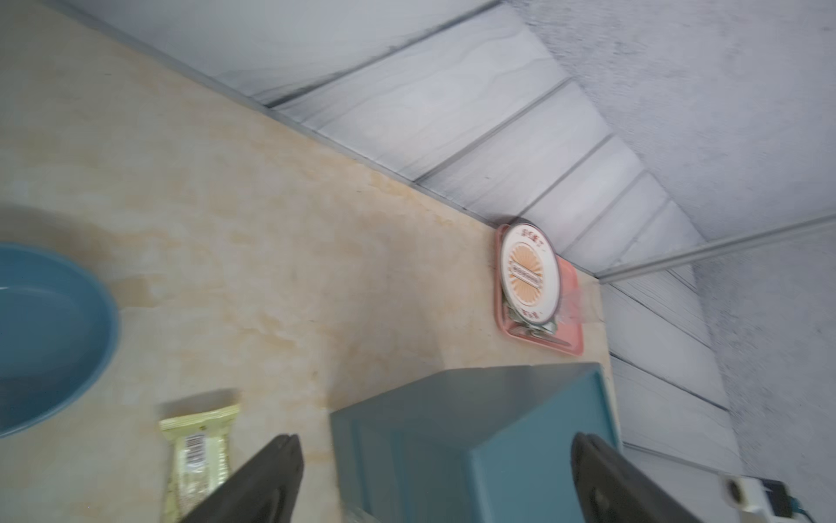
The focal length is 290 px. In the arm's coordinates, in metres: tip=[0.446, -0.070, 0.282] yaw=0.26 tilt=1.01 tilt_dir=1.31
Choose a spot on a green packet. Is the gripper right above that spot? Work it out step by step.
Green packet: pixel (196, 433)
Going straight down, the gripper lands at: (260, 406)
Offset right in the image ≈ -0.049 m
Offset up in the image ≈ -0.017 m
Image right, in the arm's axes = (cos(yaw), sin(yaw)) = (cos(0.26), sin(0.26)) = (0.966, 0.257)
Image up, in the arm's axes = (-sin(yaw), cos(yaw)) = (-0.257, 0.966)
Move = offset right · image right + offset up · image up = -0.049 · (0.966, 0.257) + (-0.017) · (-0.257, 0.966) = (-0.043, -0.029) m
New position = tip + move = (0.446, -0.070) + (-0.043, -0.029) = (0.403, -0.099) m
Distance to move = √((-0.043)² + (-0.029)²) = 0.052 m
Lined up (within 0.02 m)? 0.052 ≥ 0.02, so no
